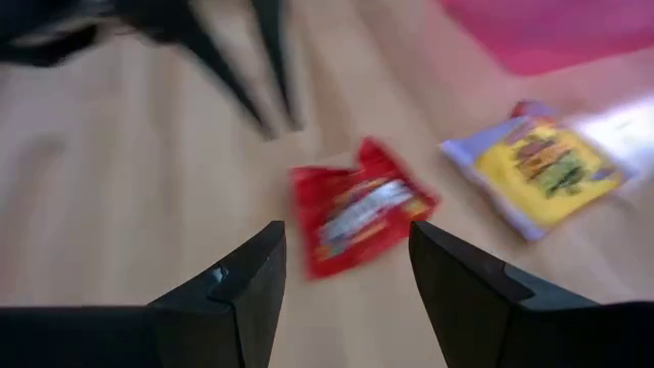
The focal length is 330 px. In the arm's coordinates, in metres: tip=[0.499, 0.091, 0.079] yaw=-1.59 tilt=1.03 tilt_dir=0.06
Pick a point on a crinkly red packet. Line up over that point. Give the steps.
Crinkly red packet: pixel (360, 204)
Spot straight below the gripper: (364, 311)
Offset right in the image ~ 0.002 m
Offset up in the image ~ 0.058 m
Image right, in the arm's axes = (cos(yaw), sin(yaw)) = (cos(-1.59), sin(-1.59)) = (-0.019, -1.000)
Image up, in the arm's axes = (-sin(yaw), cos(yaw)) = (1.000, -0.019)
Move = offset right * image right + offset up * image up = 0.002 * (-0.019, -1.000) + 0.058 * (1.000, -0.019) = (0.058, -0.003) m
Target = tip + move = (0.499, 0.091) + (0.058, -0.003) = (0.557, 0.088) m
Length of the move = sqrt(0.058**2 + (-0.003)**2) = 0.058 m
Lined up to begin with (within 0.02 m)? 0.058 >= 0.02, so no
